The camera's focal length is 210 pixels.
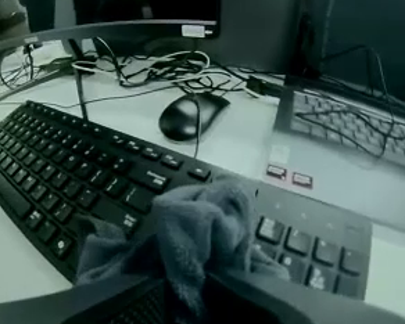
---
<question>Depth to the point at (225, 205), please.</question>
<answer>about 4.4 in</answer>
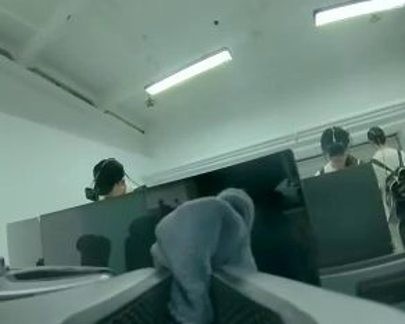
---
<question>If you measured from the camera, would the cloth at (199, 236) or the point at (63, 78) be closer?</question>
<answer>the cloth at (199, 236)</answer>
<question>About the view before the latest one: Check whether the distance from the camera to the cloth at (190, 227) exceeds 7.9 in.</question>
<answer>no</answer>
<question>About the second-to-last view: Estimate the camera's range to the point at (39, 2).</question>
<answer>about 8.0 in</answer>
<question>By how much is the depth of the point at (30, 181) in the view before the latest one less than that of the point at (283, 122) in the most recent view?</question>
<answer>119.3 in</answer>
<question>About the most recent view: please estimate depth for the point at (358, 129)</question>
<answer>about 110.3 in</answer>
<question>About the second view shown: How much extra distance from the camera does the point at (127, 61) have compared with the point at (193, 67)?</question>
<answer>about 17.4 in</answer>
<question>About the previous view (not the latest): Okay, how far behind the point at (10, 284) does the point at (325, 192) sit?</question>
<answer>about 2.5 in</answer>
